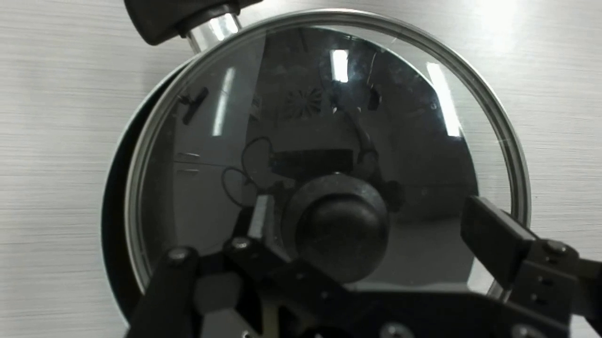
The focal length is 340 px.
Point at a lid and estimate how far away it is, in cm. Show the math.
Location: (331, 107)
Edge pixels: (137, 146), (520, 152)
Size in pixels = √((520 - 137)² + (152 - 146)²) = 383 px
Physical size ≈ 22.5 cm
Distance = focal length · physical size / size in pixels = 340 · 22.5 / 383 = 20.0 cm
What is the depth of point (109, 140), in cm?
29.6
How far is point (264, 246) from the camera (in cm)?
11.5
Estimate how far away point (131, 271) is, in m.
0.210
